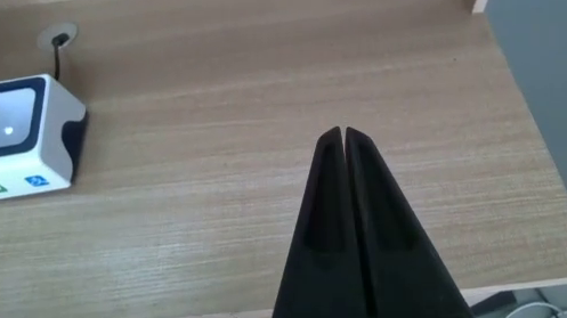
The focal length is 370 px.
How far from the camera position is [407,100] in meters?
0.42

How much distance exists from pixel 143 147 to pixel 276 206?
0.17 metres

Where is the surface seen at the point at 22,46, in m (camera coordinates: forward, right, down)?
(0.539, -0.359, -0.156)

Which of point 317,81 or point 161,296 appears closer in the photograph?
point 161,296

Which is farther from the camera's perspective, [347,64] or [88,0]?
[88,0]

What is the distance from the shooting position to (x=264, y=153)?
40.5 cm

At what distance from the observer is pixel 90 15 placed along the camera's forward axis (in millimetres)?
554

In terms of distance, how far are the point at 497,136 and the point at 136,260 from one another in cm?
39.2

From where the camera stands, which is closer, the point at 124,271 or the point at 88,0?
the point at 124,271

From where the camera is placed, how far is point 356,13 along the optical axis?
49.3cm

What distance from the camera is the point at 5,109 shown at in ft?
1.35

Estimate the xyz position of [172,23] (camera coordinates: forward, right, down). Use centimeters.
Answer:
(52.4, -15.0, -18.7)

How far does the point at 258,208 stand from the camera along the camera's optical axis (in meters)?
0.38

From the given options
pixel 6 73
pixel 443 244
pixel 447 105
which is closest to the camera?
pixel 443 244

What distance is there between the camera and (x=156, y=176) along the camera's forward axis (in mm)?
407

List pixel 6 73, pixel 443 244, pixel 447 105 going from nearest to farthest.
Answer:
1. pixel 443 244
2. pixel 447 105
3. pixel 6 73

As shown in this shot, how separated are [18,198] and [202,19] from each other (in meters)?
0.31

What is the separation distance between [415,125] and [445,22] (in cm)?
17.0

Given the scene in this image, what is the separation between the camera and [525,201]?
0.35m

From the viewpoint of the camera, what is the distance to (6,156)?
0.38 metres

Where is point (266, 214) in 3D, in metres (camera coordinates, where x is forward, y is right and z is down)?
(0.372, -0.016, 0.055)

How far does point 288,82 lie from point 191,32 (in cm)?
16.3

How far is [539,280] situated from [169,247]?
34.0 centimetres
